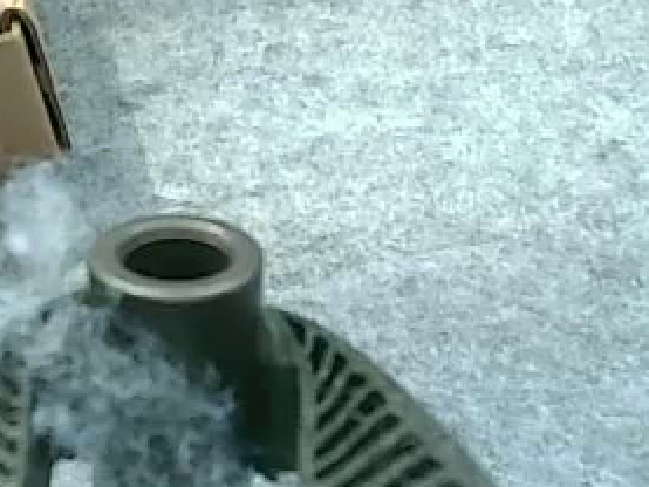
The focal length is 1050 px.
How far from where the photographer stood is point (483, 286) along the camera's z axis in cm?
22.8

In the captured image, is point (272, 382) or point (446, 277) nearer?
point (272, 382)

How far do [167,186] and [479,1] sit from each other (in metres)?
0.091

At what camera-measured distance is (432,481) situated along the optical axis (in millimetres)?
100

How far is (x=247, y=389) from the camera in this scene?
0.375ft

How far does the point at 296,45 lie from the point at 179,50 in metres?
0.028

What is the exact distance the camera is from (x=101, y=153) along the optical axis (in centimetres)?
23.6

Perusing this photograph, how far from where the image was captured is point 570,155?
243 millimetres

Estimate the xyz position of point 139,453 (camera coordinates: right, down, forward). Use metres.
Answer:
(-0.019, 0.021, 0.110)

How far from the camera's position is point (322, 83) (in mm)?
248

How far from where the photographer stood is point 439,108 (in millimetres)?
246

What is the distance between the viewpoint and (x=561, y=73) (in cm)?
25.3

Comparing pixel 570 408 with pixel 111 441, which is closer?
pixel 111 441

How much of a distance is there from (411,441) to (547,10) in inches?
7.07

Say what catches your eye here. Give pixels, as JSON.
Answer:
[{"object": "dark metal sleeve", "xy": [174, 263]}]

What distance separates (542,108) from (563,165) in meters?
0.015

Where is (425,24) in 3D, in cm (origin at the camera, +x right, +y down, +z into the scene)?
(2.5, -5.3, 25.7)
